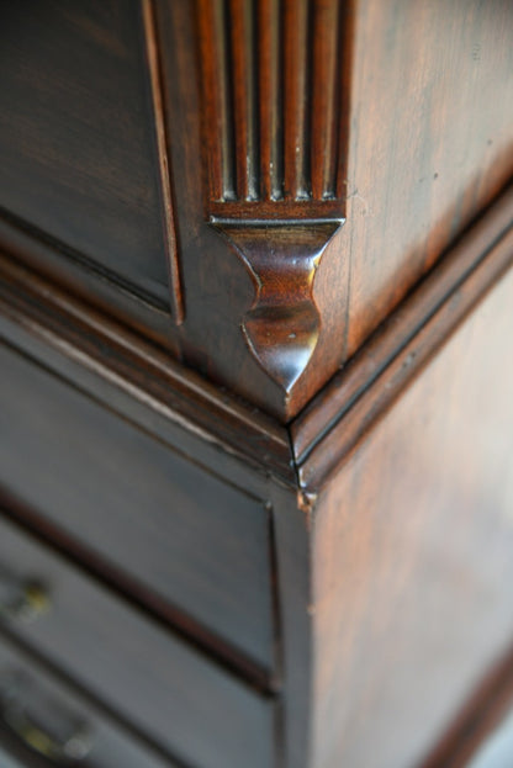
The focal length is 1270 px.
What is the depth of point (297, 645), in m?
0.707
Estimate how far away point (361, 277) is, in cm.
58.0
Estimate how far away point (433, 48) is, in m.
0.536
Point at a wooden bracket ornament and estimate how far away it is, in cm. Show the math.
Pixel: (281, 291)
Edge pixels: (278, 221), (286, 395)
Size in pixels = √((286 − 278)² + (395 − 221)²) = 174 px
True size ≈ 7.5 cm
Distance = focal length × true size ÷ size in pixels = 1270 × 7.5 ÷ 174 = 54.7 cm
